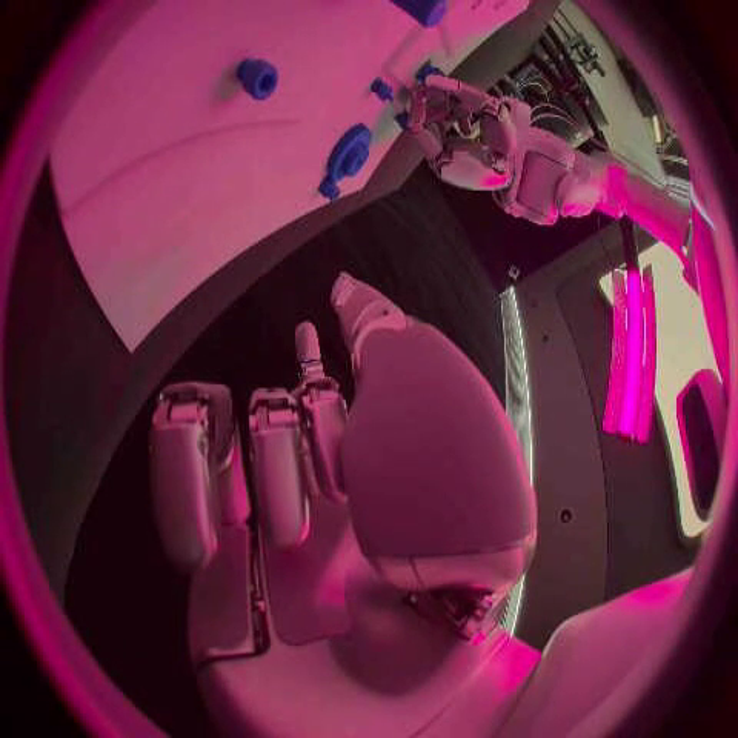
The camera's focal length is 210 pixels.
Q1. Compare the depth of pixel (455, 309) and pixel (315, 171). Which is farther?
(A) pixel (455, 309)
(B) pixel (315, 171)
A1. A

Q2. Depth check: which is nearer the camera, pixel (403, 240) or pixel (489, 259)?
(A) pixel (489, 259)
(B) pixel (403, 240)
A2. B

Q3. Which has the larger distance to the camera, pixel (288, 196) or pixel (409, 280)?
(A) pixel (409, 280)
(B) pixel (288, 196)
A3. A

Q4. What is the distance between the camera and pixel (197, 329)?
(A) 3.7 inches
(B) 16.5 inches
(C) 34.9 inches
(D) 7.8 inches
A4. D

Q5. So how far is pixel (409, 280) from pixel (489, 259)?
(A) 66.0 inches
(B) 29.1 inches
(C) 43.8 inches
A5. A

Q6. Based on this photo, what's the distance between pixel (403, 240) and pixel (288, 196)?
(A) 49.7 inches
(B) 22.9 inches
A6. A

